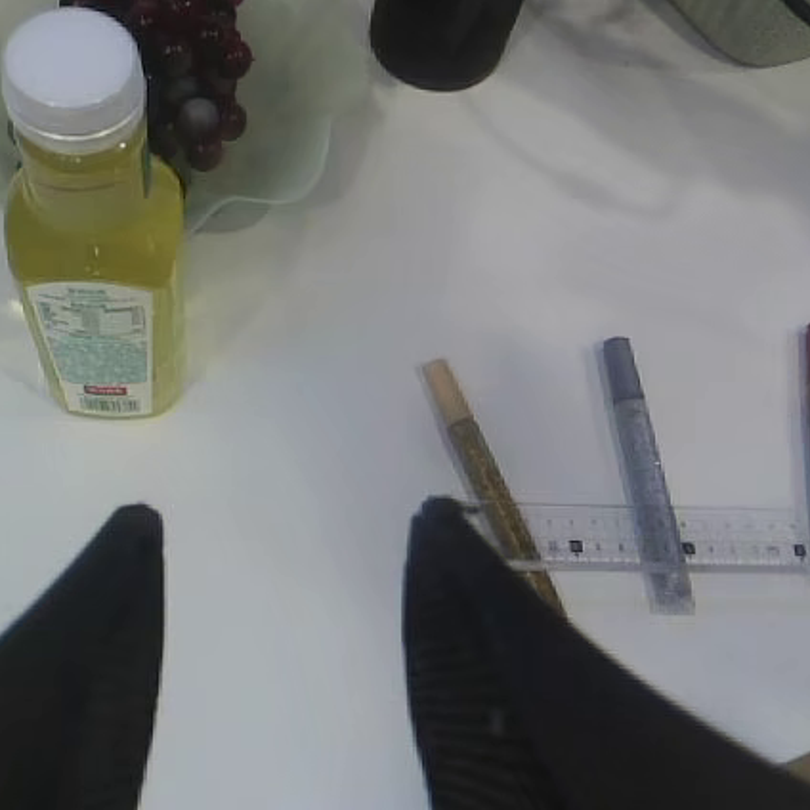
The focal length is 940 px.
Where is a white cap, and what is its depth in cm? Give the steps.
Pixel: (69, 65)
Edge pixels: (73, 8), (73, 151)
Apparent size = 151 - 8 = 143 px
True size ~ 4.1 cm
Depth = focal length * true size / apparent size = 940 * 4.1 / 143 = 27.0 cm
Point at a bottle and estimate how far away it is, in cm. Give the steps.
Pixel: (96, 203)
Edge pixels: (5, 215), (181, 210)
Apparent size = sqrt((181 - 5)**2 + (215 - 210)**2) = 176 px
True size ~ 5.9 cm
Depth = focal length * true size / apparent size = 940 * 5.9 / 176 = 31.5 cm
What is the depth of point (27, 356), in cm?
44.3
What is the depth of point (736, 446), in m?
0.45
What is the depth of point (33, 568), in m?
0.40
